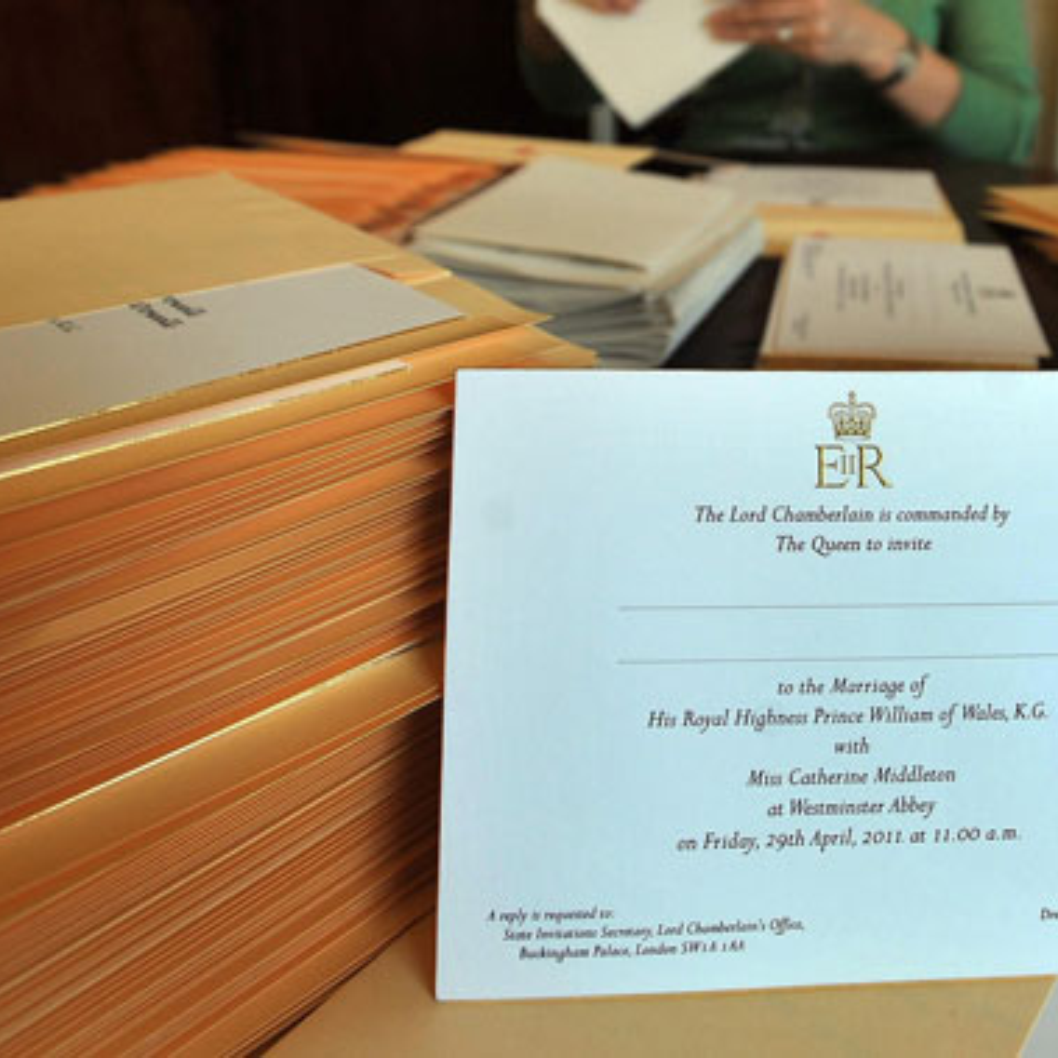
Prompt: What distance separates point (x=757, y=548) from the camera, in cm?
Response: 70.5 centimetres

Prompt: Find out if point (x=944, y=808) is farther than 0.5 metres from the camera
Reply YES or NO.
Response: YES

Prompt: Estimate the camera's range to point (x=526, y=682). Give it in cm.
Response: 70.3 centimetres

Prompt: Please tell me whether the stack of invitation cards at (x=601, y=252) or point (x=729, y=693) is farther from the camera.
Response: the stack of invitation cards at (x=601, y=252)

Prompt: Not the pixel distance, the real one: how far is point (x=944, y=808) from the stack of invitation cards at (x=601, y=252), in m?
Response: 0.451 metres

